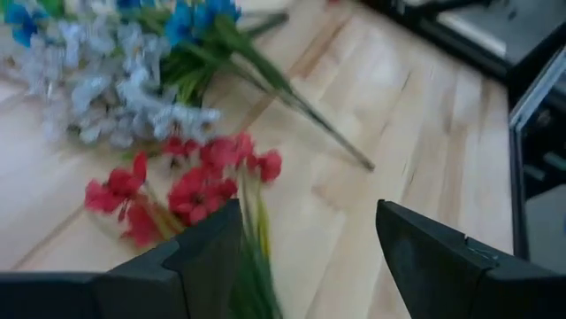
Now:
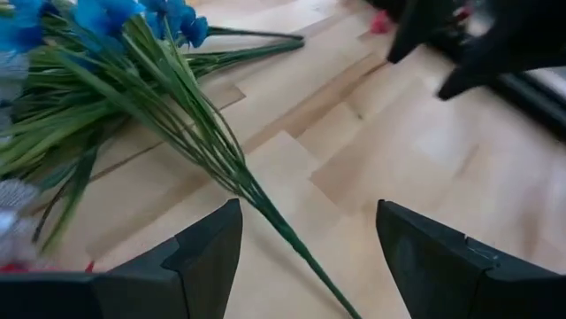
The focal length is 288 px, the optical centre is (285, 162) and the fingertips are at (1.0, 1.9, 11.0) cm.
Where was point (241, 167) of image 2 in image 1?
[289, 89]
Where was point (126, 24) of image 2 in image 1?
[218, 17]
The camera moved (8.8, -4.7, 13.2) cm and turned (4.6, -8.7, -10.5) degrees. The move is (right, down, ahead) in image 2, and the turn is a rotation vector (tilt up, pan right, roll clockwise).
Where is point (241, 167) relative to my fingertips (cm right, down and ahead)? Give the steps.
In image 1: (289, 89)
Lens distortion: small
Without the rotation = (289, 89) rotated by (-4.6, 8.7, 10.5) degrees = (344, 118)
Shift in x = 344 − 241 = 103 px
Pixels from centre = 344 − 285 = 59 px
Depth = (focal length × move right − pixels from centre × move ahead) ÷ shift = (288 × 8.8 − 59 × 13.2) ÷ 103 = (2534.4 − 778.8) ÷ 103 = 1755.6 ÷ 103 = 17.0 cm
Right of the camera = (x − centre x) × depth ÷ focal length = (241 − 285) × 17.0 ÷ 288 = -2.6 cm
Down from the camera = (y − centre y) × depth ÷ focal length = (167 − 162) × 17.0 ÷ 288 = 0.3 cm
From the fingertips = (right, down, depth) − fingertips = (-2.6, 0.3, 17.0) − (1.0, 1.9, 11.0) = (-3.6, -1.6, 6.0) cm
Between the fingers? no
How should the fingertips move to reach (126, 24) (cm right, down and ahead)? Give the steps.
In image 1: (218, 17)
Lens distortion: small
Without the rotation = (218, 17) rotated by (-4.6, 8.7, 10.5) degrees = (288, 42)
Shift in x = 288 − 126 = 162 px
Pixels from centre = 288 − 285 = 3 px
Depth = (focal length × move right − pixels from centre × move ahead) ÷ shift = (288 × 8.8 − 3 × 13.2) ÷ 162 = (2534.4 − 39.6) ÷ 162 = 2494.8 ÷ 162 = 15.4 cm
Right of the camera ≈ -8.6 cm
Down from the camera ≈ -7.5 cm
From the fingertips = (right, down, depth) − fingertips = (-8.6, -7.5, 15.4) − (1.0, 1.9, 11.0) = (-9.6, -9.4, 4.4) cm
Between the fingers? no
